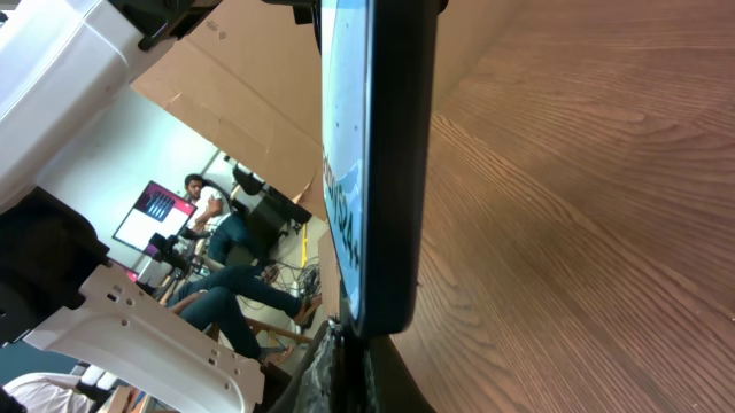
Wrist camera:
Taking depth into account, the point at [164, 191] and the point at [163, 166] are 107.3 centimeters apart.
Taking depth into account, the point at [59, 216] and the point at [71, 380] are 263.2 centimeters apart.
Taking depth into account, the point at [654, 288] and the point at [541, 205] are 16.2 centimeters apart.
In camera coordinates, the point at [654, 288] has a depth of 30.5 centimeters.
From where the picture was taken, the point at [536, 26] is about 70.2 centimeters away.
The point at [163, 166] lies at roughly 362.8 centimeters from the camera.
